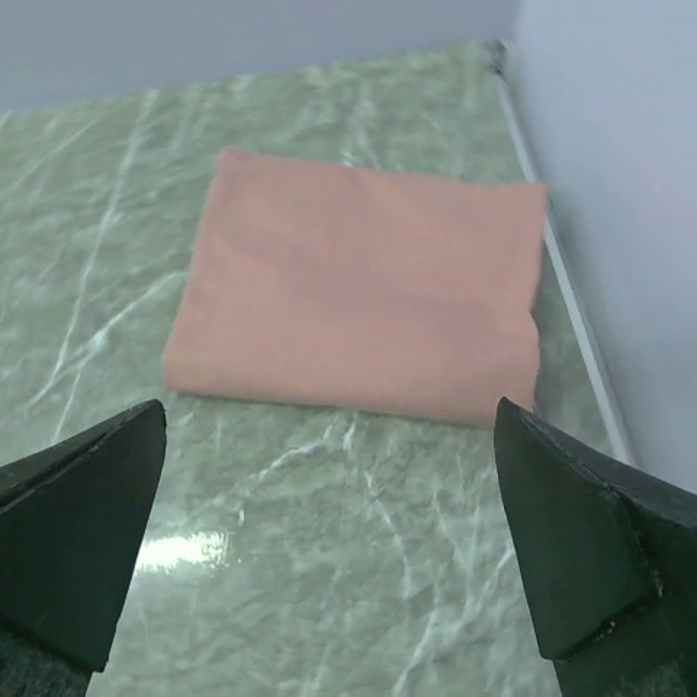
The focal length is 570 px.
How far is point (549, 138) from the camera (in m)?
0.49
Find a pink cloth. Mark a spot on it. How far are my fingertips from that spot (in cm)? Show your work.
Where the fingertips would meet: at (326, 416), depth ≈ 14.9 cm
Pink cloth: at (350, 286), depth ≈ 43.9 cm
Forward = object depth − fingertip depth = 43.9 − 14.9 = 29.0 cm
Right of the fingertips ≈ 0.8 cm
Down from the fingertips ≈ -6.3 cm
Total distance = √(forward² + right² + down²) = √(29.0² + 0.8² + (-6.3)²) = 29.7 cm
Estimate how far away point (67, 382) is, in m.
0.44
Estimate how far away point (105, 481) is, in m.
0.11
